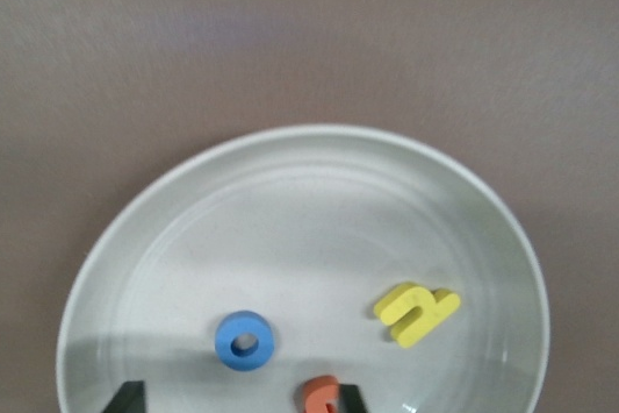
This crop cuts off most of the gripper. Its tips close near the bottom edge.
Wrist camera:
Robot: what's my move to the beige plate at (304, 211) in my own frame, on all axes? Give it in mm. It needs 24 millimeters right, 69 millimeters up and 27 millimeters forward.
